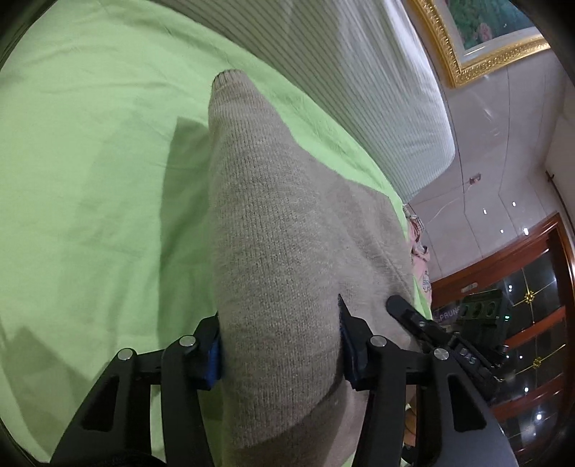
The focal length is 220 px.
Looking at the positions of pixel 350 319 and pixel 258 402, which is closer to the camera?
pixel 258 402

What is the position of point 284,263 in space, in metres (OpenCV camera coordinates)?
(0.000, 0.010, 0.086)

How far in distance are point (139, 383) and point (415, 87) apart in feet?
2.004

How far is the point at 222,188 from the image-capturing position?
4.07 inches

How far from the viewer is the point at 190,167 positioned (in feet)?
0.551

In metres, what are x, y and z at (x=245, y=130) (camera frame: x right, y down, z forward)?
(-0.021, -0.061, 0.112)

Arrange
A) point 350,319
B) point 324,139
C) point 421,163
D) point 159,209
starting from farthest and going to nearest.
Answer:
point 421,163, point 324,139, point 159,209, point 350,319

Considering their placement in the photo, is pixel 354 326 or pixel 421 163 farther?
pixel 421 163

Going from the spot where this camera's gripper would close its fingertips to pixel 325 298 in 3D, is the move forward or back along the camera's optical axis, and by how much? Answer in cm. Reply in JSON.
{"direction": "back", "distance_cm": 4.3}

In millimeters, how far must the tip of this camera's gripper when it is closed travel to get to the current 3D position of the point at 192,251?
75

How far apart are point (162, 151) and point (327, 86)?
1.032ft

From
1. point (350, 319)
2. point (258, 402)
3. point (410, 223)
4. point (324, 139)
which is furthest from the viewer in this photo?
point (410, 223)

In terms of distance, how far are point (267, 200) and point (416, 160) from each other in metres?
0.665

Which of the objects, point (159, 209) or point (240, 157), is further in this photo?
point (159, 209)

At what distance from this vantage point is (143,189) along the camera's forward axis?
0.135 m

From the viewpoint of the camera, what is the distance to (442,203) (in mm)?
1171

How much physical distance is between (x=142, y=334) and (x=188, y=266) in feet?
0.197

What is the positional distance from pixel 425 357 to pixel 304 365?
4.9 centimetres

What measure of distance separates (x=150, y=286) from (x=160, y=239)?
0.112ft

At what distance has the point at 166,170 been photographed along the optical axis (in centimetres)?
15.2

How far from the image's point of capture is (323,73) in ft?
0.953

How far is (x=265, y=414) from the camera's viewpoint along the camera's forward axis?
0.062 m

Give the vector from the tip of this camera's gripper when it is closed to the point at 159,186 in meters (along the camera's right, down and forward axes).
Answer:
(-0.093, -0.074, 0.014)

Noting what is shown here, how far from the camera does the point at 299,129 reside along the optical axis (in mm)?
305

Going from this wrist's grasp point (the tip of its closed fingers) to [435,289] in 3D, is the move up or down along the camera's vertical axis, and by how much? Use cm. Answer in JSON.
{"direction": "down", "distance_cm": 40.7}

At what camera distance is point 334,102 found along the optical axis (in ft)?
1.166

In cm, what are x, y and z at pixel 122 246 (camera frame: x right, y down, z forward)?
(-10.5, 0.5, 11.7)
